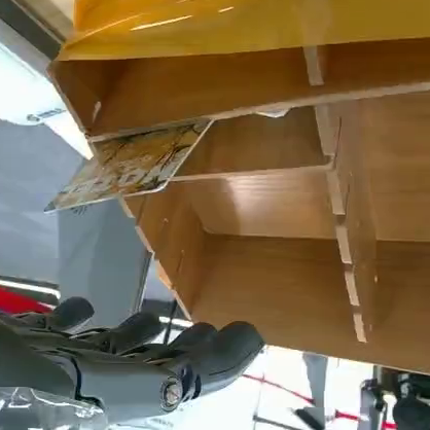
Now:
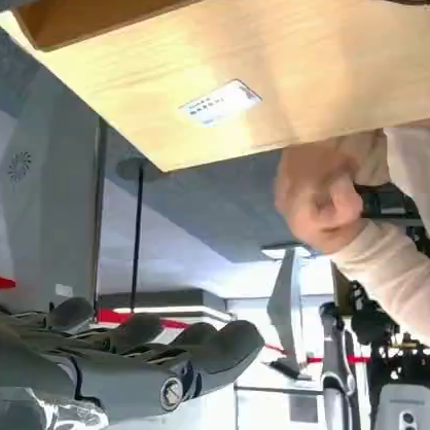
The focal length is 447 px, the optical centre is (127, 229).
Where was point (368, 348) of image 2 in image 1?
out of view
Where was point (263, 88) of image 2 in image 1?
hidden
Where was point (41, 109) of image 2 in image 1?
hidden
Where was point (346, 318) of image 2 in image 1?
[387, 395]
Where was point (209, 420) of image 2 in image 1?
out of view
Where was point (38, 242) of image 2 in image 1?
[88, 281]
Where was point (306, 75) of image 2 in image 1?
hidden
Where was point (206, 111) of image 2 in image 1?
hidden
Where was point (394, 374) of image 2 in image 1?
out of view
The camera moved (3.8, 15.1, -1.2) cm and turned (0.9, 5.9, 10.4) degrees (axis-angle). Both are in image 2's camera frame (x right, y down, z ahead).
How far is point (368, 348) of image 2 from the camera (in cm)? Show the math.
In image 1: out of view, so can't triangulate
Depth by eye: about 170.9 cm
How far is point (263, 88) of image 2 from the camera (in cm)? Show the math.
In image 1: hidden, so can't triangulate
Depth by eye: about 50.1 cm
